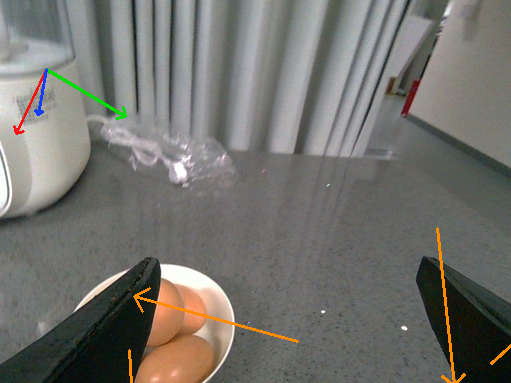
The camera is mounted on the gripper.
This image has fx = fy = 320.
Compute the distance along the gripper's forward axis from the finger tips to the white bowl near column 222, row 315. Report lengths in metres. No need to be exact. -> 0.10 m
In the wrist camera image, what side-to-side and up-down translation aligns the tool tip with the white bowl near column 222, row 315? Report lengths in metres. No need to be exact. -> left: 0.04 m / down: 0.14 m
